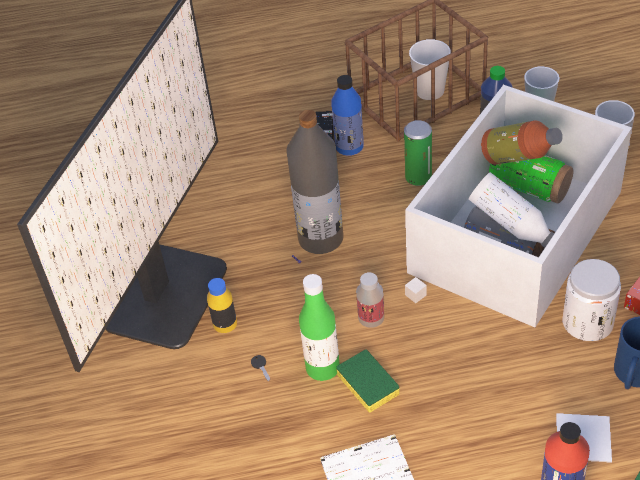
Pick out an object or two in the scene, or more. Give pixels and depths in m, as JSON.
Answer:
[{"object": "bottle", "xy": [566, 454], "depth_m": 1.687}, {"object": "mug", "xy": [628, 355], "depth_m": 1.865}]

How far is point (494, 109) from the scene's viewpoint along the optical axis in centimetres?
217.0

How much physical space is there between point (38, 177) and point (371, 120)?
2.314 ft

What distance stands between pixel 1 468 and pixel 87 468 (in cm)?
14.6

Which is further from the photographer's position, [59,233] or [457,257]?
[457,257]

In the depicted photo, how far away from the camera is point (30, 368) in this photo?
2033mm

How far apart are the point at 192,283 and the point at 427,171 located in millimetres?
511

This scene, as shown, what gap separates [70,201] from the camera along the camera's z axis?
1.700 metres

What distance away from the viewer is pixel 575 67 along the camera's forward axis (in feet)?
8.122

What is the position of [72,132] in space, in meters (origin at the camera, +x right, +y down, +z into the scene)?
(-0.533, -0.231, 2.453)

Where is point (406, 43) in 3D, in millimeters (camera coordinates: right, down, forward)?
(195, -444, 2574)

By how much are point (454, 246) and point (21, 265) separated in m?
0.841

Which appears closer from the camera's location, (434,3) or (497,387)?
(497,387)

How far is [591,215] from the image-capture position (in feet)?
6.790

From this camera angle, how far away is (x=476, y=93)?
242.1 cm

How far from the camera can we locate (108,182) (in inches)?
70.91

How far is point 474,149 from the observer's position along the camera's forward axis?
215.5 cm

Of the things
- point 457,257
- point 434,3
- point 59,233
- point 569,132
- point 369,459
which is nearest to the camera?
point 59,233
